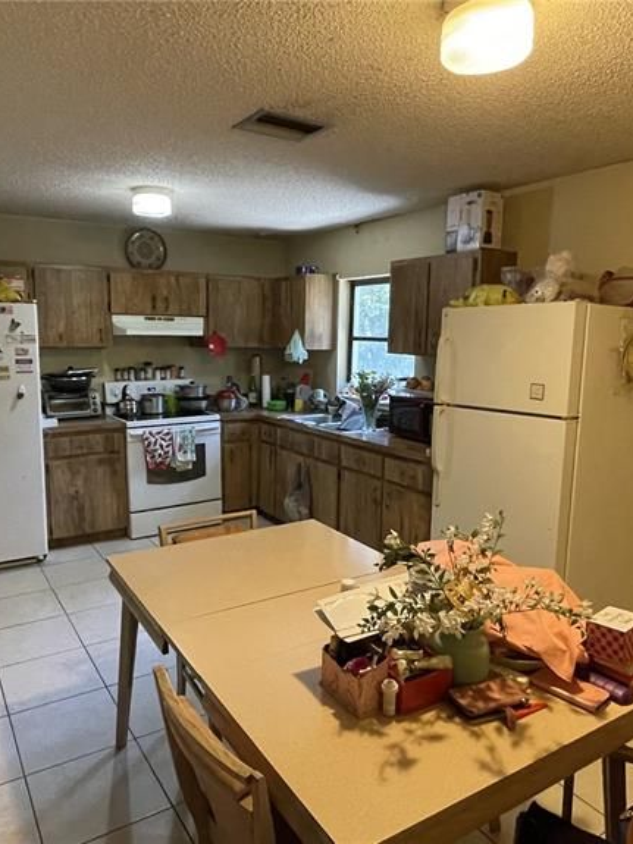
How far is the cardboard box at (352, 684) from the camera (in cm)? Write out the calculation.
Edge pixels: (321, 663), (387, 677)
Physical span ≈ 14.7 cm
Span in pixels = √((387 - 321)² + (677 - 663)²) = 67 px
Focal length ≈ 590 px
Depth = focal length · physical span / span in pixels = 590 · 14.7 / 67 = 129.4 cm
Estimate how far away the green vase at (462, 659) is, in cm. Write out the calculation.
Edge pixels: (432, 650), (490, 650)
Physical span ≈ 13.1 cm
Span in pixels = 490 - 432 = 58 px
Depth = focal length · physical span / span in pixels = 590 · 13.1 / 58 = 133.3 cm
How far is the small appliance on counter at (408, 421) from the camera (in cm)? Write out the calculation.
Edge pixels: (411, 392), (411, 441)
Physical span ≈ 30.3 cm
Span in pixels = 441 - 392 = 49 px
Depth = focal length · physical span / span in pixels = 590 · 30.3 / 49 = 364.8 cm
